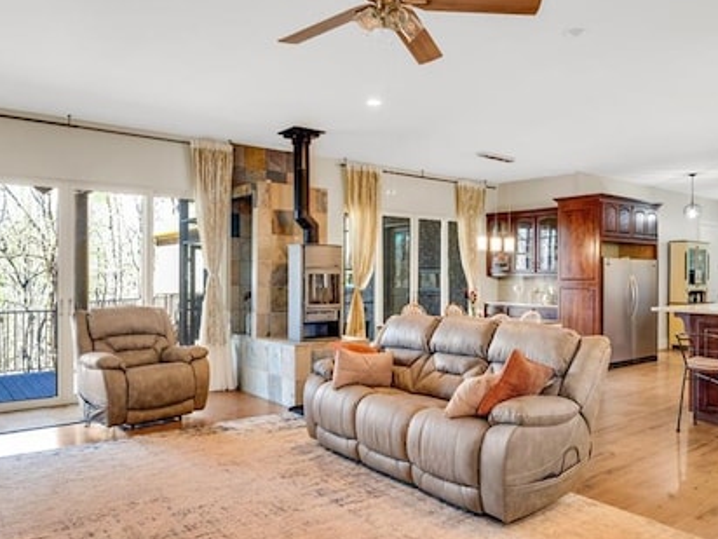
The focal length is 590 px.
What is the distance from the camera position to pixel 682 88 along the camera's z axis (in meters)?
4.61

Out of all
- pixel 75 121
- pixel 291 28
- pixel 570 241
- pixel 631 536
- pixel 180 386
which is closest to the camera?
pixel 631 536

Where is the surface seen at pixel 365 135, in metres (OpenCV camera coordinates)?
(0.08, -1.48, 6.47)

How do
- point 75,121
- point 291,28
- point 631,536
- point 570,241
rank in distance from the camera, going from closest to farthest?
point 631,536 → point 291,28 → point 75,121 → point 570,241

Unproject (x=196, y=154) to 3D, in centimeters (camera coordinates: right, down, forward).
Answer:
(-179, -127, 658)

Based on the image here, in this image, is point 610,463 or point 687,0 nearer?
point 687,0

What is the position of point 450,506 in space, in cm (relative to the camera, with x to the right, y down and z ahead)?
(52, 134, 329)

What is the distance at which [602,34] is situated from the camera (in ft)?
11.8

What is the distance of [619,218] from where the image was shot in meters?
8.40

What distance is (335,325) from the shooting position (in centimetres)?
649

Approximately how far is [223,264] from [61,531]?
3874 millimetres

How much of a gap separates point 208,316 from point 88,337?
1.57 meters

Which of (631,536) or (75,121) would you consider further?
(75,121)

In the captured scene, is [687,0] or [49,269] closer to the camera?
[687,0]

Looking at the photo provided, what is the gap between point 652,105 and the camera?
511cm

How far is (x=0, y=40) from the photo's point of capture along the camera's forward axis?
12.9ft

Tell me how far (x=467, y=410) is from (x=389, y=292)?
537cm

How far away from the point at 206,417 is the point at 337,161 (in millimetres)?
3881

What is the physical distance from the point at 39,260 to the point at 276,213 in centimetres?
241

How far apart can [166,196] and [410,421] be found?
168 inches

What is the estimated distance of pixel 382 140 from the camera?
22.1 ft

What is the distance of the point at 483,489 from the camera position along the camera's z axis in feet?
9.91

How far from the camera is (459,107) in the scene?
5341 millimetres
